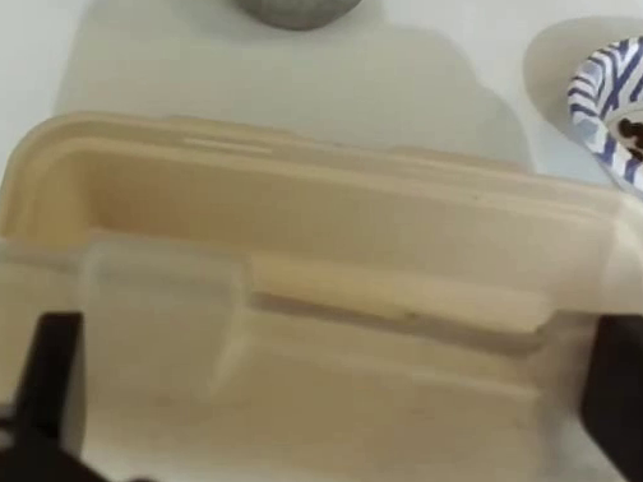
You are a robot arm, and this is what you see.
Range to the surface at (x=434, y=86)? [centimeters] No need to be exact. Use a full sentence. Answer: The surface at (x=434, y=86) appears at a camera distance of 54 cm.
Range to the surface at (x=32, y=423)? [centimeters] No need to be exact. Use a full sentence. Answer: The surface at (x=32, y=423) appears at a camera distance of 12 cm.
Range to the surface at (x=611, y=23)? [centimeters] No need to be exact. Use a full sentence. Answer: The surface at (x=611, y=23) appears at a camera distance of 62 cm.
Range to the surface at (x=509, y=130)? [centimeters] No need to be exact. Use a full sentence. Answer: The surface at (x=509, y=130) appears at a camera distance of 52 cm.
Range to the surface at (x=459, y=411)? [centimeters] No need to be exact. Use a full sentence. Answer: The surface at (x=459, y=411) appears at a camera distance of 17 cm.
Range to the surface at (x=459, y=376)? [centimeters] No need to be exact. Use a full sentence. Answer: The surface at (x=459, y=376) appears at a camera distance of 17 cm.
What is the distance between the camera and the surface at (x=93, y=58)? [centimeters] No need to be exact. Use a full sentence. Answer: From the viewpoint of this photo, the surface at (x=93, y=58) is 51 cm away.
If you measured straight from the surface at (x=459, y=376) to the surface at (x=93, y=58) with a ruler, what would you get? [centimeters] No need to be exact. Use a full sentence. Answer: distance from the surface at (x=459, y=376) to the surface at (x=93, y=58) is roughly 39 cm
